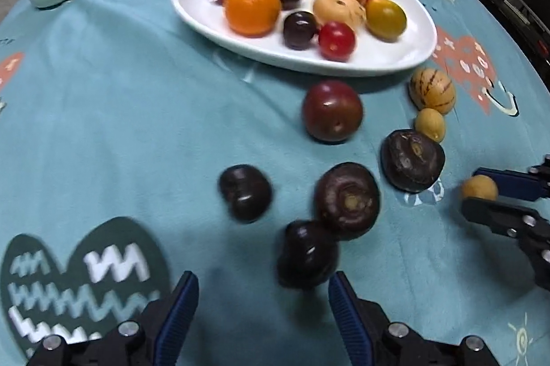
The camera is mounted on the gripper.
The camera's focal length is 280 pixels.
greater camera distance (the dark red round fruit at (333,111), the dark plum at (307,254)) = the dark red round fruit
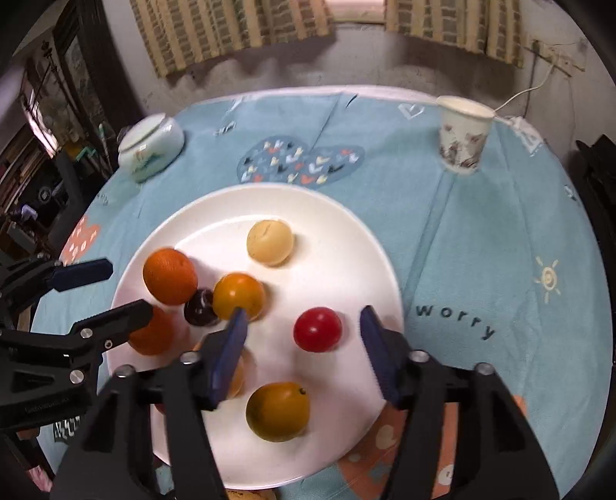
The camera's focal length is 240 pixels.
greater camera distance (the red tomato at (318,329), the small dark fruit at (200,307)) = the small dark fruit
